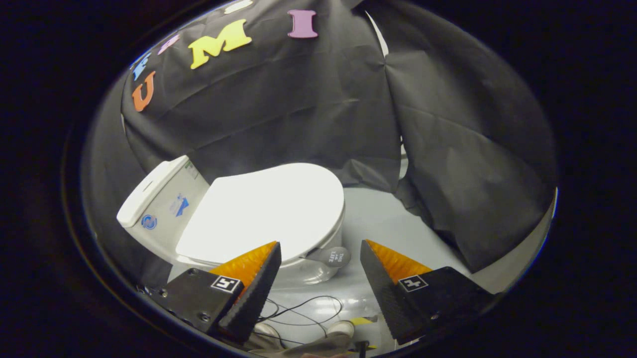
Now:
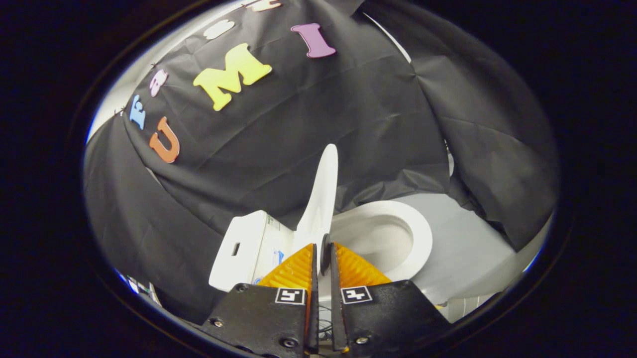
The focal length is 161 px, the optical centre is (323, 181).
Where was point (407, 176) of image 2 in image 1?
[353, 167]
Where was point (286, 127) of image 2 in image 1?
[243, 92]
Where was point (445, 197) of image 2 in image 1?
[389, 196]
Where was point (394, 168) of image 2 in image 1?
[343, 155]
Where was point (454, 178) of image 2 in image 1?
[405, 180]
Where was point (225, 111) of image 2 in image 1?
[198, 70]
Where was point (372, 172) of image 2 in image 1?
[315, 155]
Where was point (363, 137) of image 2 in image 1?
[313, 116]
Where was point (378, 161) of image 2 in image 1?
[324, 144]
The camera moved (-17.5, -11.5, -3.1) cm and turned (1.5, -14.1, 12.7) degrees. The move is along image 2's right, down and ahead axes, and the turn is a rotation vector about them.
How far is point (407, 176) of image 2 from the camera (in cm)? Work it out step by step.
In image 1: (353, 167)
Lens distortion: too large to triangulate
Depth ~ 106.5 cm
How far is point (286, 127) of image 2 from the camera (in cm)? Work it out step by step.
In image 1: (243, 92)
Lens distortion: too large to triangulate
Depth ~ 81.7 cm
